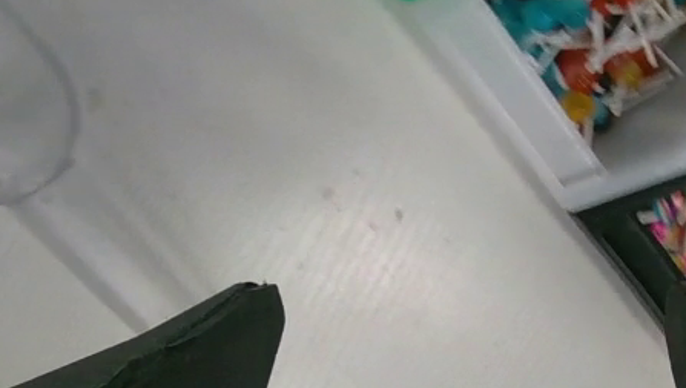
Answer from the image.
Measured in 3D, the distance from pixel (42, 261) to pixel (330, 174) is 0.120 metres.
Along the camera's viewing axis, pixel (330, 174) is 0.311 metres out.
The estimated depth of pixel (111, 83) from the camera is 0.286 metres.
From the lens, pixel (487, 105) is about 0.289 metres away.
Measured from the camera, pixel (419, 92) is 0.314 metres away.
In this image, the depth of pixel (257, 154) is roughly 0.302 metres.
